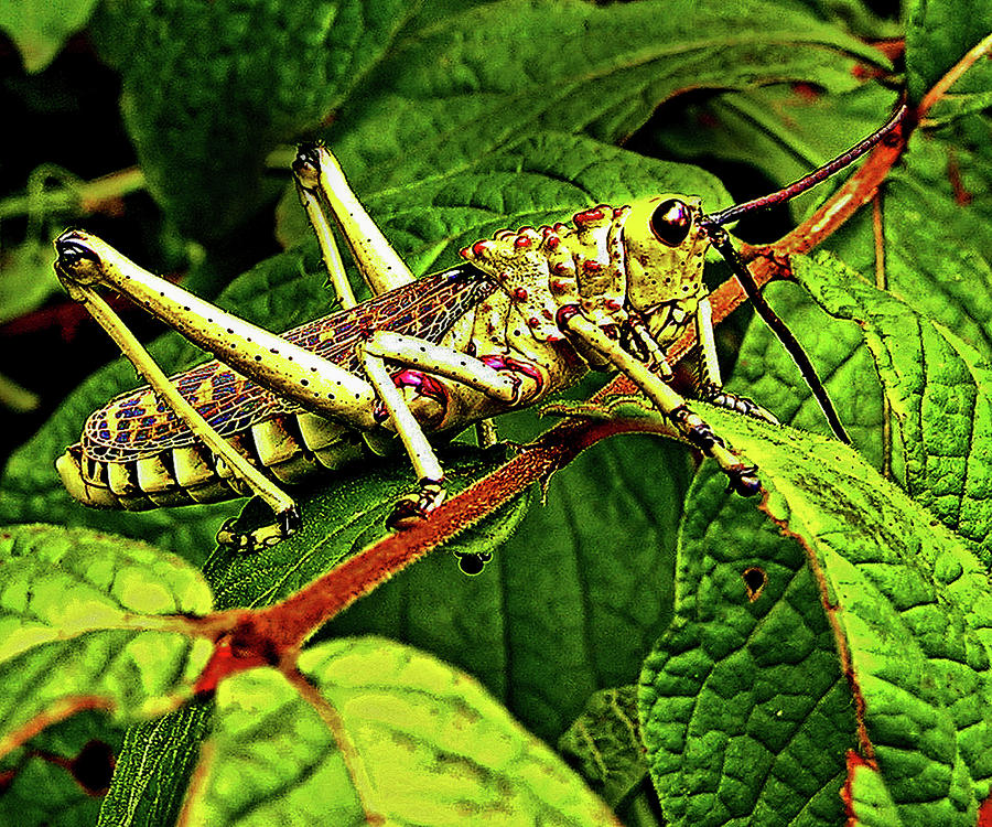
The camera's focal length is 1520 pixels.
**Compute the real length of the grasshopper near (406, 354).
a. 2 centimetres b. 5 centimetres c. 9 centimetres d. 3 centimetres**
c

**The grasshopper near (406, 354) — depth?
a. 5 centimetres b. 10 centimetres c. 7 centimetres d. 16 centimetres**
d

